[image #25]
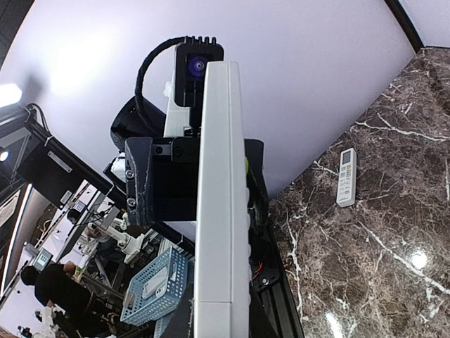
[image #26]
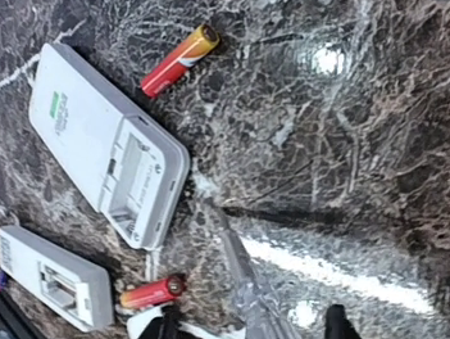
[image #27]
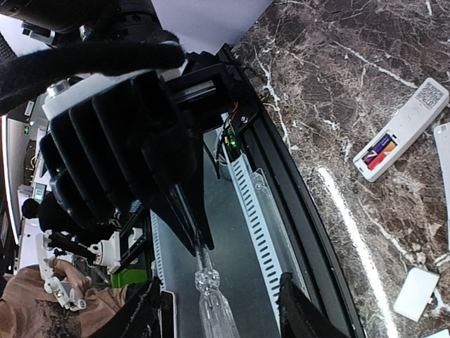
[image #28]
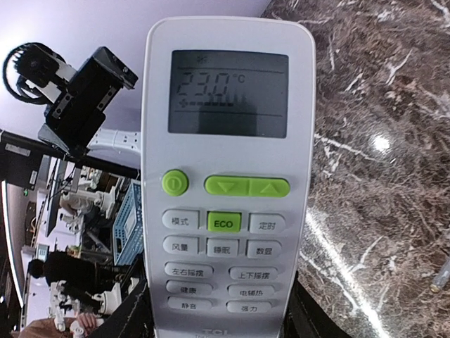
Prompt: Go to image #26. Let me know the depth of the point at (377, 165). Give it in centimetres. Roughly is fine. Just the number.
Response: 13

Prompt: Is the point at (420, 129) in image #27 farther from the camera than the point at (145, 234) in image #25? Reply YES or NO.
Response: NO

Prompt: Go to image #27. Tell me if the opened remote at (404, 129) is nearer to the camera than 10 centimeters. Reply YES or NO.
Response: NO

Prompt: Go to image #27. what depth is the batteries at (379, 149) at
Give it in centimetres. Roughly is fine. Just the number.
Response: 24

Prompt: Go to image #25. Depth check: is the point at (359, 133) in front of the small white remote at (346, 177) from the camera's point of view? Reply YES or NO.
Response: NO

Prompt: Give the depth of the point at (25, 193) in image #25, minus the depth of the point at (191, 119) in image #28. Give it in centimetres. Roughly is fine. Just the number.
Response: 378

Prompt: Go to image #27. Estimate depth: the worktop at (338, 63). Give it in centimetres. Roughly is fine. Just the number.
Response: 32

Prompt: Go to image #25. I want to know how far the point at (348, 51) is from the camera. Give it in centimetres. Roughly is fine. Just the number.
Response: 53

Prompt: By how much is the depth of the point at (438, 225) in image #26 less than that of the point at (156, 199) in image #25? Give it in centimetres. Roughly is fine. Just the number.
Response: 7

